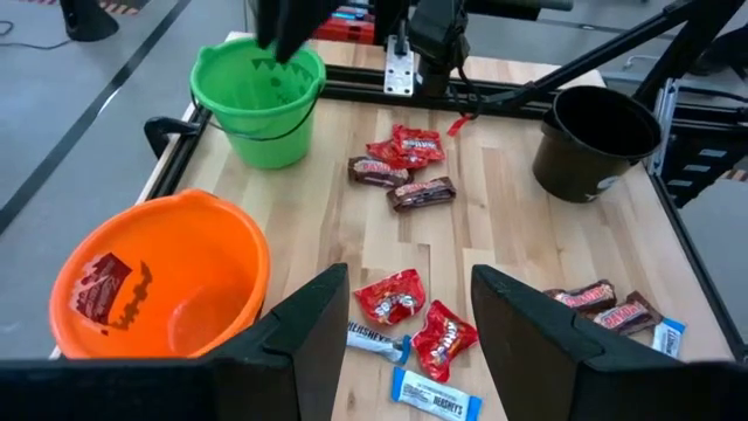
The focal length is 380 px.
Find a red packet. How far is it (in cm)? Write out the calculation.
Location: (445, 337)
Opposite edges: (422, 365), (457, 317)
Span in the image = √((457 - 422)² + (365 - 317)²) = 59 px
Physical span ≈ 6.6 cm
Distance = focal length × physical span / span in the image = 380 × 6.6 / 59 = 42.5 cm
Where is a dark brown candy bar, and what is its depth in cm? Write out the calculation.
Location: (416, 194)
Opposite edges: (389, 200), (453, 187)
Span in the image = √((453 - 389)² + (200 - 187)²) = 65 px
Physical span ≈ 9.6 cm
Distance = focal length × physical span / span in the image = 380 × 9.6 / 65 = 56.1 cm
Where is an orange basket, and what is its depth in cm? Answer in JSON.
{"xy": [159, 290], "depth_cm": 40.0}
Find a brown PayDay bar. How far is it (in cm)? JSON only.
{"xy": [632, 316], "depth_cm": 44.3}
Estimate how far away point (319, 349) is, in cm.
7.1
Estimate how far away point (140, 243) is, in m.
0.366
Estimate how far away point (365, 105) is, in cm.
66.5
